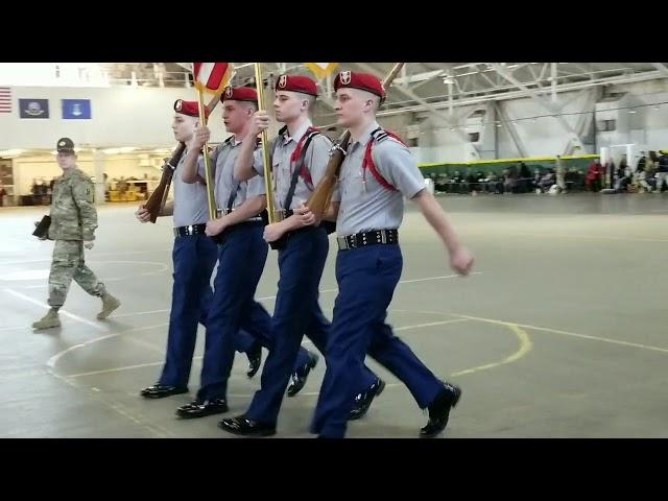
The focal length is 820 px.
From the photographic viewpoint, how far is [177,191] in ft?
19.5

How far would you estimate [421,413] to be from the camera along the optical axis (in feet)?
17.4

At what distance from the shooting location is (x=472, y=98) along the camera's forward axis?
4403 centimetres

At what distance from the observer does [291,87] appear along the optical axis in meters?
4.95

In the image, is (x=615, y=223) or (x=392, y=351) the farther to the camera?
(x=615, y=223)

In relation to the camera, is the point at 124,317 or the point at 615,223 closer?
the point at 124,317

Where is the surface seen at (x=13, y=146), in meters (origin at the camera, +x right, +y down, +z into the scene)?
(-17.44, -5.64, 44.50)

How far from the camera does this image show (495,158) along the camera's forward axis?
144ft

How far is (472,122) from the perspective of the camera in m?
44.9

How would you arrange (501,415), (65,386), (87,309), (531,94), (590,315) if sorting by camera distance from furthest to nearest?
(531,94) → (87,309) → (590,315) → (65,386) → (501,415)

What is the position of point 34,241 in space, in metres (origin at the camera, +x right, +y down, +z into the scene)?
(-7.76, -0.23, 21.27)

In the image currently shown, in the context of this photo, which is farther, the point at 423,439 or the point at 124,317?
the point at 124,317

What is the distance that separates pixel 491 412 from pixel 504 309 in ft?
12.9

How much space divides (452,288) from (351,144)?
20.7 ft

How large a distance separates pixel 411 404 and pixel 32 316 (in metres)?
5.78

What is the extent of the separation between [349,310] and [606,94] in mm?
36483

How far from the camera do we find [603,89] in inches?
1487

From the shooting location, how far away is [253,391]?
20.0 ft

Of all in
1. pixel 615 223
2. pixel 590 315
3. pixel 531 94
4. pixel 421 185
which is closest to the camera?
pixel 421 185

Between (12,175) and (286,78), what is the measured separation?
49.0 metres

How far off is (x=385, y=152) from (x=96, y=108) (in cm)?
4493

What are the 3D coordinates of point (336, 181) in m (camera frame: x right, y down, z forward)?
(0.01, -0.40, 4.68)

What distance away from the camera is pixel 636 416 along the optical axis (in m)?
5.03
